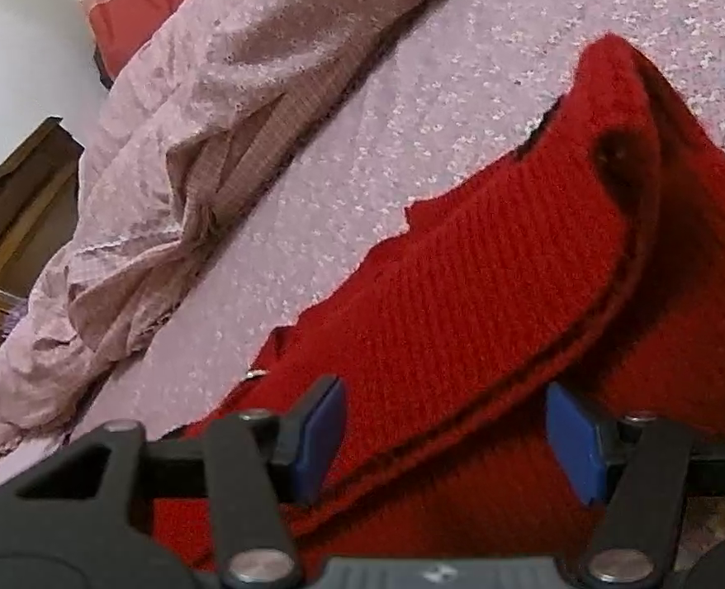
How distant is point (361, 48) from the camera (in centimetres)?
64.5

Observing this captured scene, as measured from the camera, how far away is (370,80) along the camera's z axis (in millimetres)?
639

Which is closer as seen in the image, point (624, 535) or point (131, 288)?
point (624, 535)

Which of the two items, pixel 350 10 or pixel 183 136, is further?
pixel 183 136

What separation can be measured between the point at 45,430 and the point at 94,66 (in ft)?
6.745

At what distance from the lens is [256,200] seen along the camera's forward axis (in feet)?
2.436

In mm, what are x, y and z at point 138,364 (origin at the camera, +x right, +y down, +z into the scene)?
(-311, 100, 809)

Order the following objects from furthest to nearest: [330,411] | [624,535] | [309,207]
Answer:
[309,207]
[330,411]
[624,535]

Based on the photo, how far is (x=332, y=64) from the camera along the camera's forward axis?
25.45 inches

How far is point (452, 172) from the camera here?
1.225ft

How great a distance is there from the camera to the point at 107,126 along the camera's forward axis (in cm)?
129.0

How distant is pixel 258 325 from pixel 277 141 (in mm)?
277

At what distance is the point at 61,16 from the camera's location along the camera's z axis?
96.87 inches

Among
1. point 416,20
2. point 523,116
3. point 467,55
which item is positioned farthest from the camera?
point 416,20

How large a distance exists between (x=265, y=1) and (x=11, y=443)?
37.77 inches

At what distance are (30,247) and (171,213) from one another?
1220 millimetres

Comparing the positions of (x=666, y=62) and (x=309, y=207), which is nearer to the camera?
(x=666, y=62)

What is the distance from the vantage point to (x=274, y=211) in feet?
2.125

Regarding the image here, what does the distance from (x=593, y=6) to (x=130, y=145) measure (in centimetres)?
69.6

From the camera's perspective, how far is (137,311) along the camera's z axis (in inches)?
31.23

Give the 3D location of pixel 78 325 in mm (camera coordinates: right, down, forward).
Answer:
(-415, 52, 831)

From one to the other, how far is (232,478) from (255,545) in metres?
0.016

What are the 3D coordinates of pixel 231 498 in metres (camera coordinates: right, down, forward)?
(-0.017, 0.026, 0.075)
